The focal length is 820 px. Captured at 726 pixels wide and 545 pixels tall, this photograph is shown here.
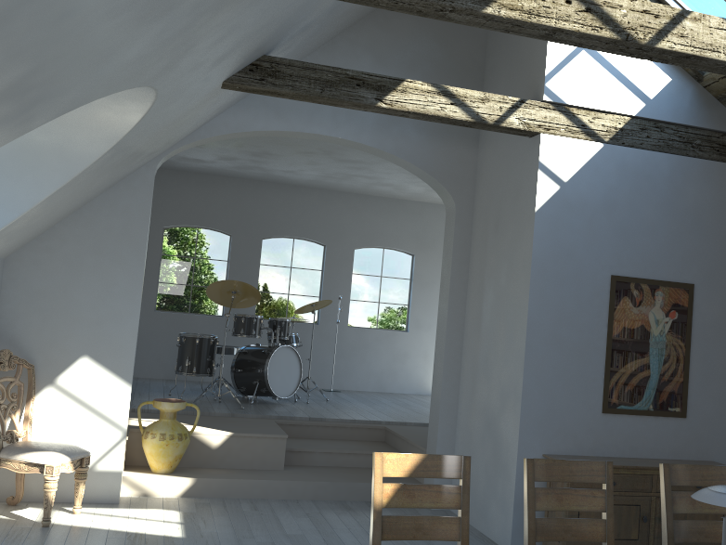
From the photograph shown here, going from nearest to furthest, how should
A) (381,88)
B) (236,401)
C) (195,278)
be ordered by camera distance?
(381,88)
(236,401)
(195,278)

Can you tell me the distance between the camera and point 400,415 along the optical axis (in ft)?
31.3

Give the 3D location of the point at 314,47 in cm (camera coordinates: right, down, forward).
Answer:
(-40, -186, 683)

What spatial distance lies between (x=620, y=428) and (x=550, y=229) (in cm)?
160

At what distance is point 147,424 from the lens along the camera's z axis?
7.53 meters

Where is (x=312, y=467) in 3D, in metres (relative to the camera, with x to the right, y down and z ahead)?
(-0.47, 1.83, 7.80)

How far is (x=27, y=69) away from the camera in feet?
9.68

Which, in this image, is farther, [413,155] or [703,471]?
[413,155]

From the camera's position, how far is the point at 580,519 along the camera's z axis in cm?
392

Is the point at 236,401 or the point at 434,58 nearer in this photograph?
the point at 434,58

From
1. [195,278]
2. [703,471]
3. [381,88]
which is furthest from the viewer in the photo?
[195,278]

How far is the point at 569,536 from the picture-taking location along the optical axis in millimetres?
3894

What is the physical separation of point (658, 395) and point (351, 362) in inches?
256

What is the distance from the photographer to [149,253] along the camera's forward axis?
11.6m

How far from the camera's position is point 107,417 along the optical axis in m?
6.52

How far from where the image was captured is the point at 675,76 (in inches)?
252

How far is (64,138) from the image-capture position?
201 inches

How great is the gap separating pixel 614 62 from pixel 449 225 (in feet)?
6.58

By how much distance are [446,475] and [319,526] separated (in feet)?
9.08

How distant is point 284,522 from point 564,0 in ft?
14.1

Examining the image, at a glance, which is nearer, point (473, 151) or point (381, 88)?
point (381, 88)

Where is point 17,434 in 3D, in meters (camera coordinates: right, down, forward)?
(-2.50, 1.17, 6.10)

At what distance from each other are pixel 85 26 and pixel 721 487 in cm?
280
